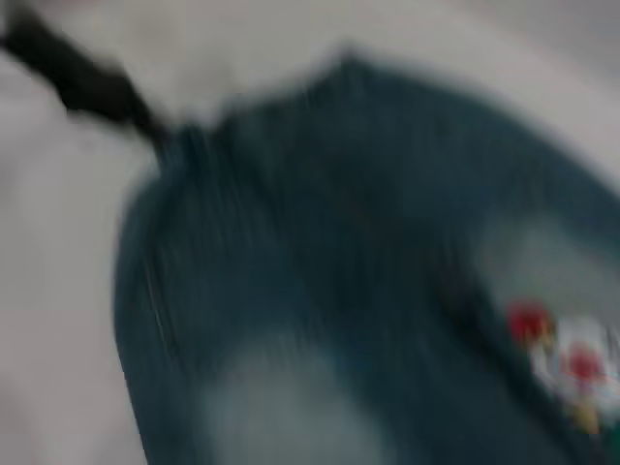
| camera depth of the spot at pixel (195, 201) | 0.486 meters. |
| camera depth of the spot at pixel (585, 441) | 0.323 meters. |
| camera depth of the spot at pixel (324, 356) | 0.381 meters. |
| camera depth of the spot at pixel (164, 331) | 0.415 meters. |
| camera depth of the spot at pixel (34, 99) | 0.625 meters. |
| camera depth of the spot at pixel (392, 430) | 0.346 meters. |
